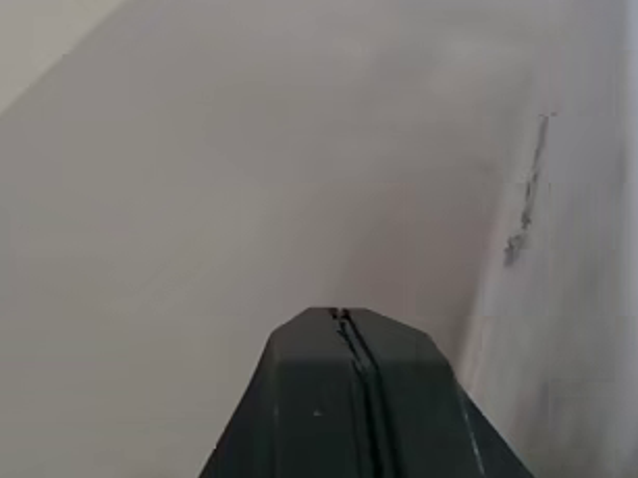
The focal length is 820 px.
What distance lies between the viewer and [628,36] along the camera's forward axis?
12.9 cm

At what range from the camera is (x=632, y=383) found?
0.241ft

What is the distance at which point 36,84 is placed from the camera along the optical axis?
364 mm

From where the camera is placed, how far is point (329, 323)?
8.5cm

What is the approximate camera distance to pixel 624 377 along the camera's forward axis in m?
0.07

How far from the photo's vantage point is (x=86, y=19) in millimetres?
417

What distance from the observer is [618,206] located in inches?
3.87

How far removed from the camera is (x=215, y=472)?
70mm

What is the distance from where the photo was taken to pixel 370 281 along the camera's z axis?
0.776 feet
